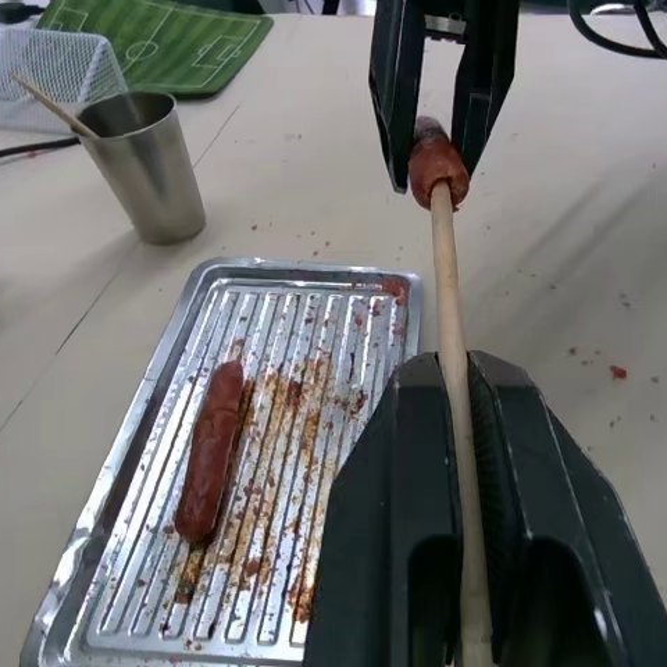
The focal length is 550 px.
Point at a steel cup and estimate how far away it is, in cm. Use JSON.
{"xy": [146, 164], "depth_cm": 33.9}
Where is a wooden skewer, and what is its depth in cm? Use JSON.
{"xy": [452, 307], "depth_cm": 10.6}
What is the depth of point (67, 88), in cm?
50.1
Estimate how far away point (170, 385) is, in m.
0.287
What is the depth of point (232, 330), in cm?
31.2
